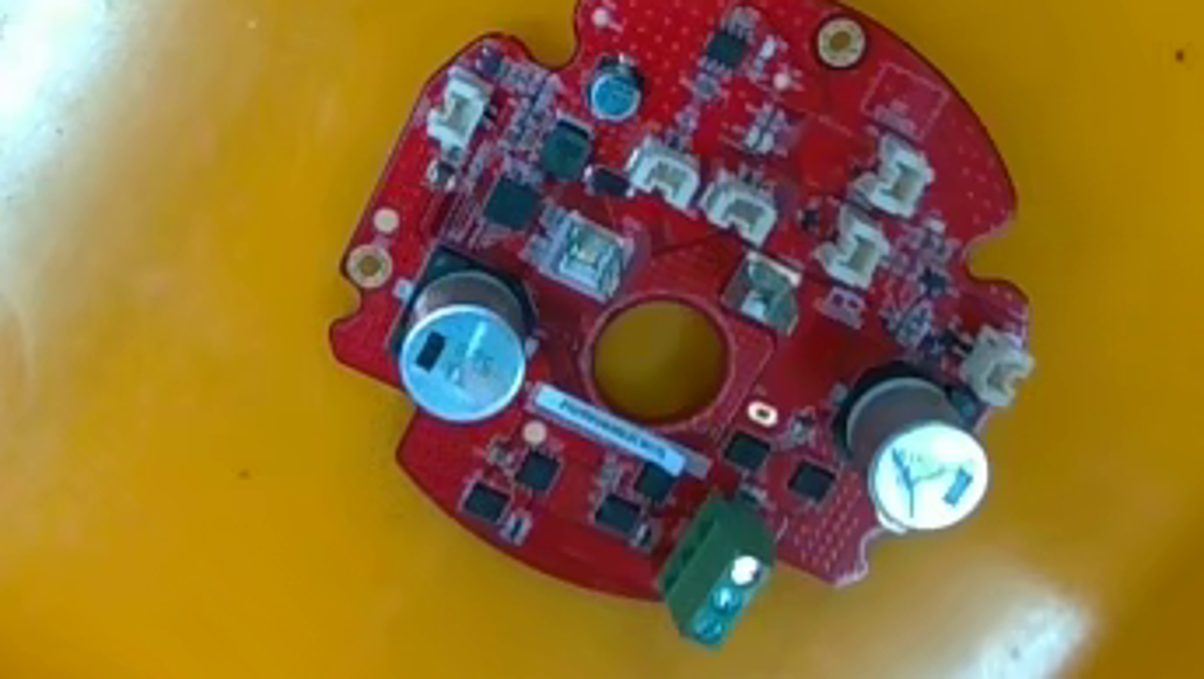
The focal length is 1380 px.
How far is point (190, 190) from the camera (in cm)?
19.2
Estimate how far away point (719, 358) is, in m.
0.199
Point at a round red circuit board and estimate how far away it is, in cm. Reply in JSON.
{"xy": [684, 278], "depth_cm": 18.8}
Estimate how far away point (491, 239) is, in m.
0.187
